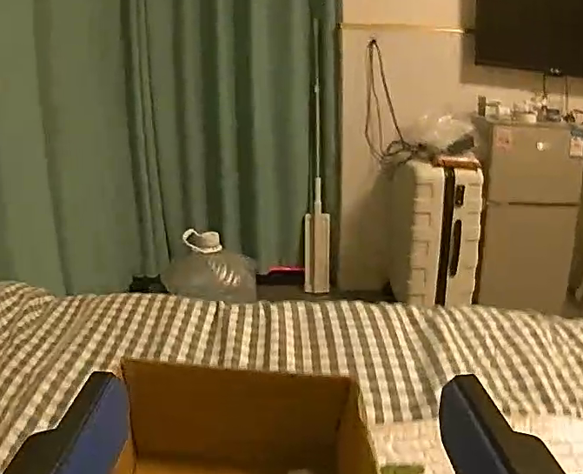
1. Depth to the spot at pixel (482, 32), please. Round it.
204 cm
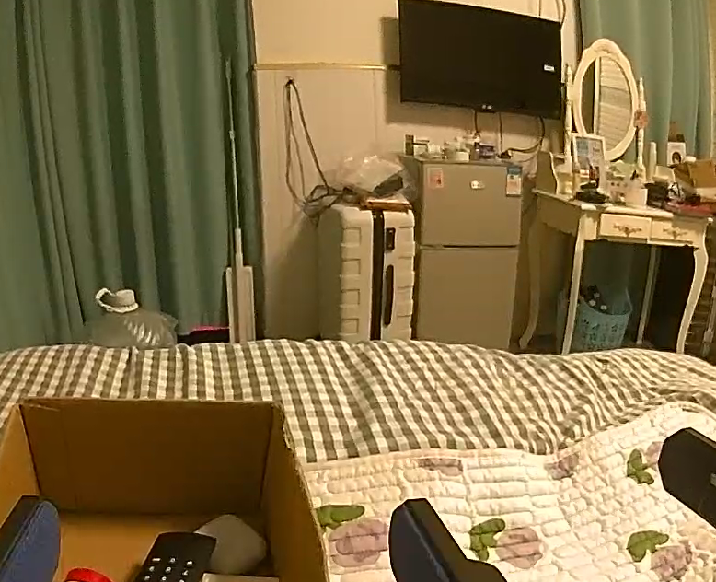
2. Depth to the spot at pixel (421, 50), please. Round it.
215 cm
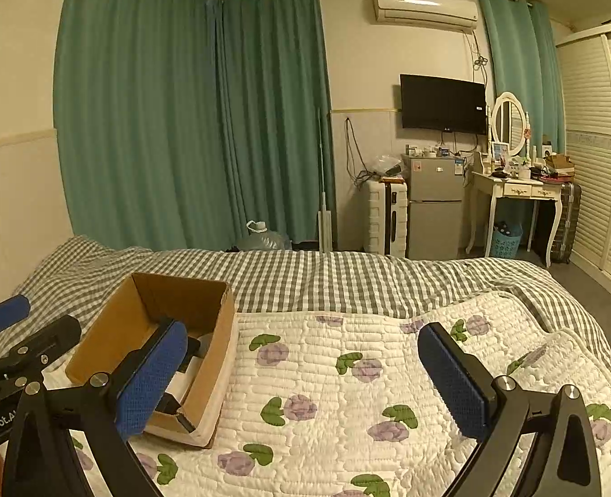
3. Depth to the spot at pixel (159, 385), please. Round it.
8 cm
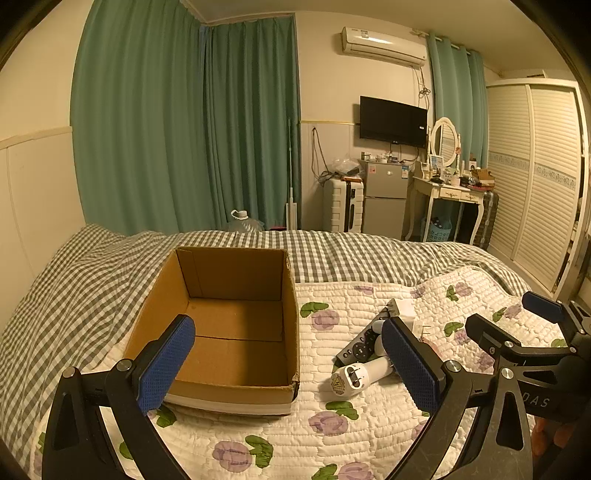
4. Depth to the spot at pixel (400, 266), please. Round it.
49 cm
